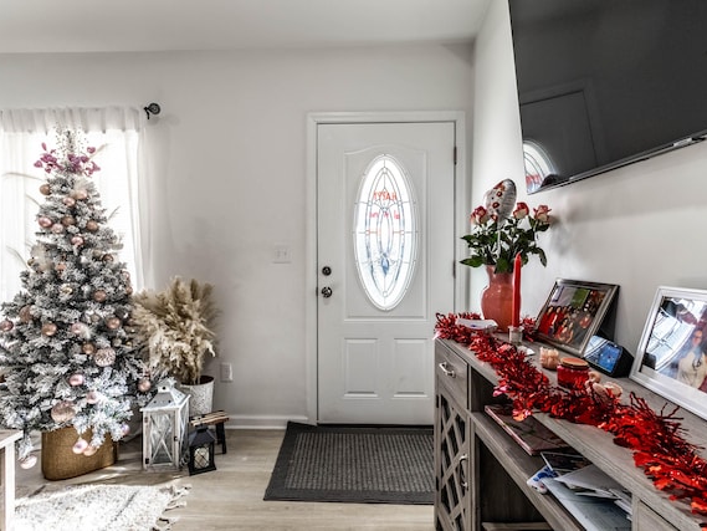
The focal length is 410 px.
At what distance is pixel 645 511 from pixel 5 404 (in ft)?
8.89

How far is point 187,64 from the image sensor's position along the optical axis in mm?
2839

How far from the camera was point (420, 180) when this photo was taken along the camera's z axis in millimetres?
2855

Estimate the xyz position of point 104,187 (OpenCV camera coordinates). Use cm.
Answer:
(-168, -53, 276)

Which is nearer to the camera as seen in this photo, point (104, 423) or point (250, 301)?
point (104, 423)

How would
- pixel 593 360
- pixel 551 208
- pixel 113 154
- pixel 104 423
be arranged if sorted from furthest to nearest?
pixel 113 154, pixel 104 423, pixel 551 208, pixel 593 360

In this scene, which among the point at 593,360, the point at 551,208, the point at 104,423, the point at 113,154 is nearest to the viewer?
the point at 593,360

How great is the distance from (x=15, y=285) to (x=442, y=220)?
2913 millimetres

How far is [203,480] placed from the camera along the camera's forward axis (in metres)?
2.16

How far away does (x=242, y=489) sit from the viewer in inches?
82.3

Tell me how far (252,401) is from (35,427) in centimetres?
122

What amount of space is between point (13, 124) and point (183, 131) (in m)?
1.11

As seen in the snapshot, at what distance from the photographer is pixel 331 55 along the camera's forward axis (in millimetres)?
2829

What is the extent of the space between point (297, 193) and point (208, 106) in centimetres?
87

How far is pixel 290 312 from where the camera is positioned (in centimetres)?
289

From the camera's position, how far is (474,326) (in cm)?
150

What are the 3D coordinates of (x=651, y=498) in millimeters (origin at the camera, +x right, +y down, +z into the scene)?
(397, 310, 560)

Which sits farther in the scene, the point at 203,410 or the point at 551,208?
the point at 203,410

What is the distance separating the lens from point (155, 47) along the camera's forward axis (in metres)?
2.77

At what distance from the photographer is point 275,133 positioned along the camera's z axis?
286cm

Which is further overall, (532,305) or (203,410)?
(203,410)

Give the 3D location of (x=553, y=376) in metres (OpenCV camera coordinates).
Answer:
(0.48, 0.27, 1.01)

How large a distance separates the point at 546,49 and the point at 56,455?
2927 millimetres
